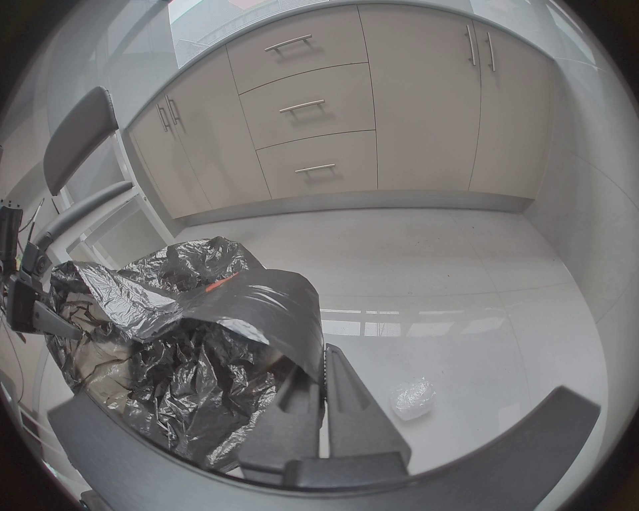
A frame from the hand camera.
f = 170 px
What's the distance from my viewpoint to the surface at (305, 232)? I need it in m. Number only.
0.697
depth from camera for the surface at (433, 221)
I need it in m. Number only.
0.606
What's the distance to the surface at (386, 211) from the camera position? I need it in m. Number only.
0.703
What's the spatial distance between the surface at (305, 232) and the surface at (359, 164)? I need it in m. Number only.
0.334
What is the direct line distance between the surface at (384, 150) and the surface at (256, 187)? I need it in m. Number only.
0.540
